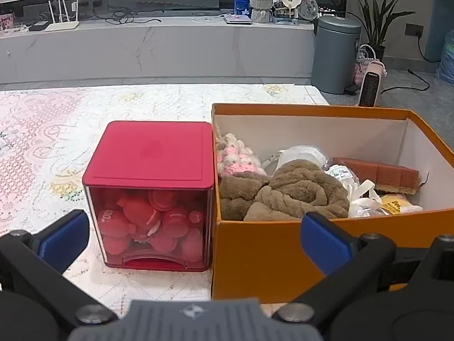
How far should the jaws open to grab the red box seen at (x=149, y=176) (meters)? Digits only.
0.11
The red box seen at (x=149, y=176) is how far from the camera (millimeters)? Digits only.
288
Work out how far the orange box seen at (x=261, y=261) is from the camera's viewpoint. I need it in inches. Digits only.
10
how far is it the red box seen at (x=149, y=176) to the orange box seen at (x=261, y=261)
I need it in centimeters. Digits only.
12
